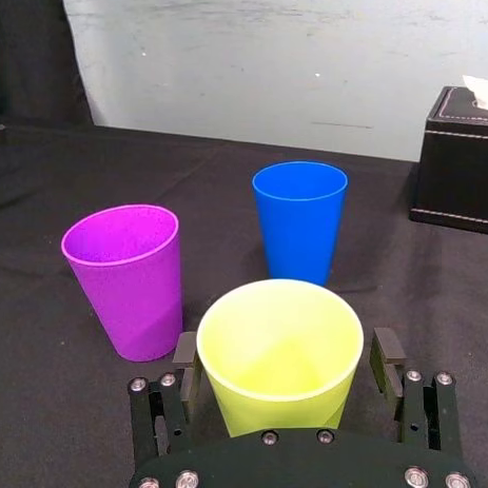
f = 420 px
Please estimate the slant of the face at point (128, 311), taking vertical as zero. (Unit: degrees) About 8°.
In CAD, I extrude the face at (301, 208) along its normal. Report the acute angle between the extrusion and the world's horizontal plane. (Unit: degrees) About 4°.
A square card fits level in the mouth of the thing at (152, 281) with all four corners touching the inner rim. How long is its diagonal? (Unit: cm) About 5.9 centimeters.
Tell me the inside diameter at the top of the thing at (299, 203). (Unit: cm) About 6.0 centimeters.
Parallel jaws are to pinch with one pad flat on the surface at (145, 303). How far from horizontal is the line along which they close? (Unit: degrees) About 8°.
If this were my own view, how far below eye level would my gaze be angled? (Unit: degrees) About 33°.
